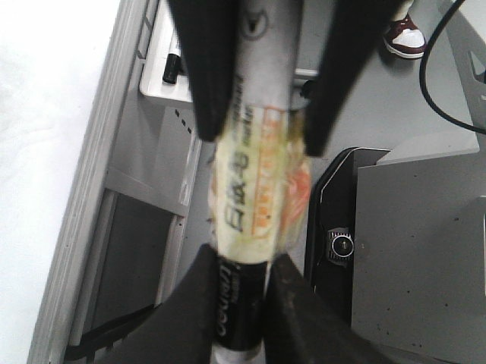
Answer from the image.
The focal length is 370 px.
closer one? the point at (x=76, y=293) / the yellowish taped wrap seen at (x=254, y=186)
The yellowish taped wrap seen at (x=254, y=186)

Which has the larger depth value, the point at (x=217, y=318) or the point at (x=73, y=198)?
The point at (x=73, y=198)

Say the depth of the point at (x=259, y=161).
~3.4 in

Compare the depth of the point at (x=234, y=38) and the point at (x=120, y=332); which is closer to the camera?
The point at (x=234, y=38)

How far does the point at (x=211, y=19) lie from the point of view of this shot?
~2.8 in

How far is the yellowish taped wrap seen at (x=254, y=186) located from the point at (x=234, y=38)?
~1.3 in

